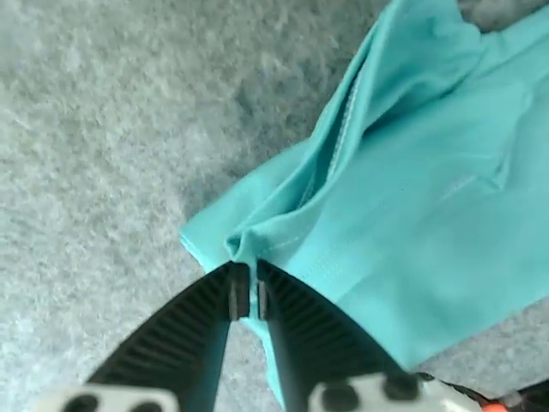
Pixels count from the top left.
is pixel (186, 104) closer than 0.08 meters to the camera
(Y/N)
N
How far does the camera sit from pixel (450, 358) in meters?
around 0.238 meters
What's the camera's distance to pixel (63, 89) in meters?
around 0.140 meters
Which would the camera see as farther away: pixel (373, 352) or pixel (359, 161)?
pixel (359, 161)
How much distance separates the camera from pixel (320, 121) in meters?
around 0.148 meters
